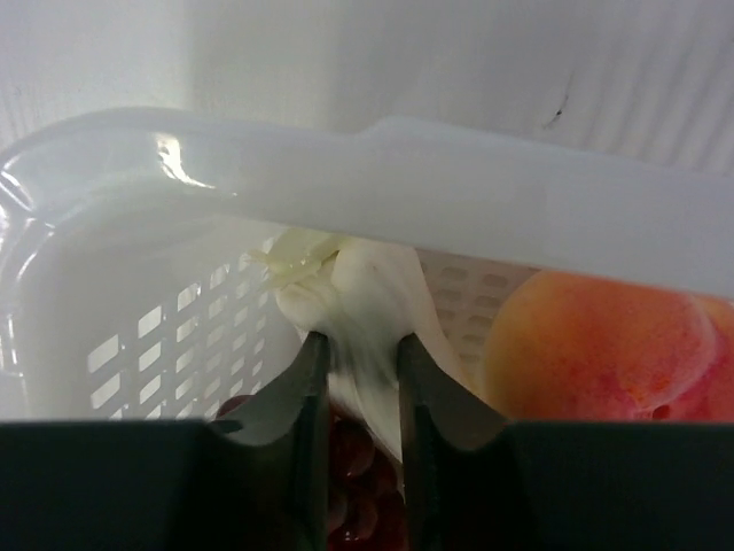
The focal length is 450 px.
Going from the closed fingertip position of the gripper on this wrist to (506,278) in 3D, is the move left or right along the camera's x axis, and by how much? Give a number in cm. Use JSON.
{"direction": "right", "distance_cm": 5.3}

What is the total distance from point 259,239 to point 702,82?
0.495ft

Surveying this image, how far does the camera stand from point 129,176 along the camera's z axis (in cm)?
7.8

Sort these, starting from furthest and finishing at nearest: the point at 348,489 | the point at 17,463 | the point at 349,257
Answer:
the point at 348,489 → the point at 349,257 → the point at 17,463

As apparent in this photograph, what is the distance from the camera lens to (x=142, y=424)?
0.111 feet

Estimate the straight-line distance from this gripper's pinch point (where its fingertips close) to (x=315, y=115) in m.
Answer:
0.078

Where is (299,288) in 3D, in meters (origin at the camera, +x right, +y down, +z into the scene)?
(-0.022, 0.003, 0.137)

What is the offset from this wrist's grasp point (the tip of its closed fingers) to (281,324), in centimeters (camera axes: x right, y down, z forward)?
(-3.5, -0.1, 3.6)

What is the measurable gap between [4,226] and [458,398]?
87 mm

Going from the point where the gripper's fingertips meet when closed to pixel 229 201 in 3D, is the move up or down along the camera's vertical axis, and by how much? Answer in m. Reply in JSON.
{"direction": "up", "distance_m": 0.033}

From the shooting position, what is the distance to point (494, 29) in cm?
13.9

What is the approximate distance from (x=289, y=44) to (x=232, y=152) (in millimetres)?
87

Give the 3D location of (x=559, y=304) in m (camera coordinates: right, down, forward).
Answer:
(0.059, 0.008, 0.142)

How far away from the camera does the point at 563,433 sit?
3.3cm

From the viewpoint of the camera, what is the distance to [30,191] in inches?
3.03

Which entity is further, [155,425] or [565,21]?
[565,21]

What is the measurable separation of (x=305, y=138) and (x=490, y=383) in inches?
4.30

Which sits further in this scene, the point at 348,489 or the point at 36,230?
the point at 348,489

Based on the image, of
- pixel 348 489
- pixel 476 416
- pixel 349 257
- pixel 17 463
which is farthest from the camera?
pixel 348 489

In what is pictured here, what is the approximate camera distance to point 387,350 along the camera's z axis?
0.137 m

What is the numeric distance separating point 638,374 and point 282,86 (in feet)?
0.461

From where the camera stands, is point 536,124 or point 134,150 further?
point 536,124

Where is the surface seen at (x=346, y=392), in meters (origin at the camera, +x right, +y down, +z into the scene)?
(-0.008, 0.037, 0.149)

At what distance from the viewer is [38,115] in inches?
6.20

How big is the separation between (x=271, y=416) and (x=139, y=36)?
0.136 metres

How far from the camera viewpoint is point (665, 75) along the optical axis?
0.142 metres

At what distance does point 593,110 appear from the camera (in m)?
0.148
